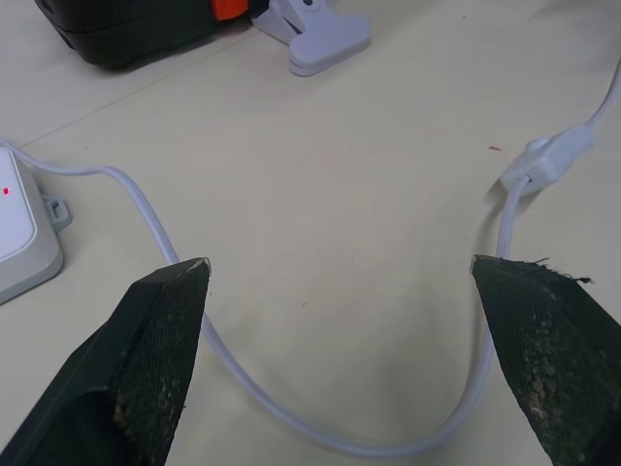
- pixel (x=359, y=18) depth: 30.5 cm
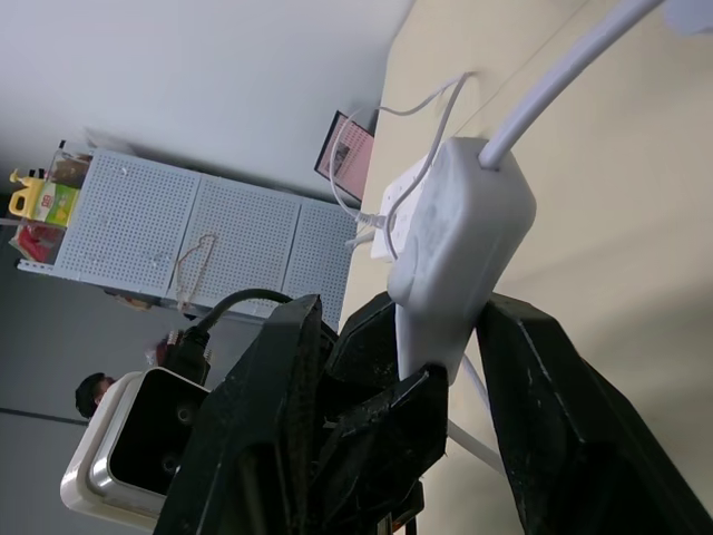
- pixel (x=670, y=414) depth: 14.2 cm
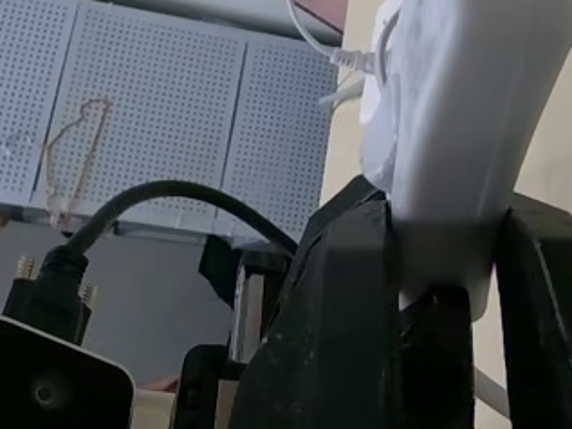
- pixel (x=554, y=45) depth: 6.8 cm
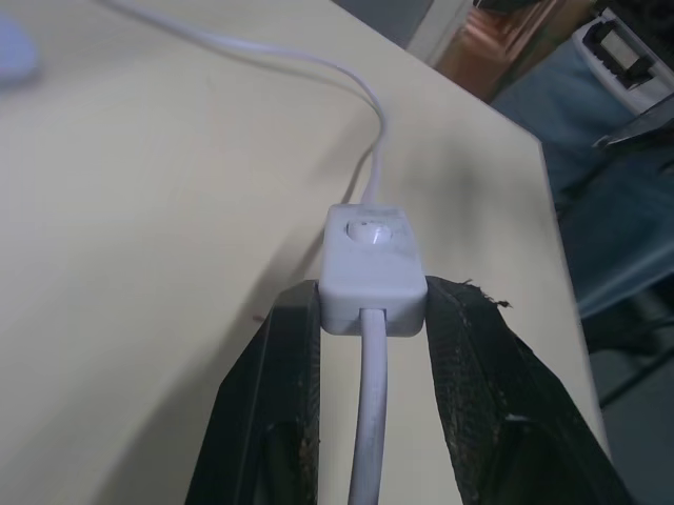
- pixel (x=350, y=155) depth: 26.1 cm
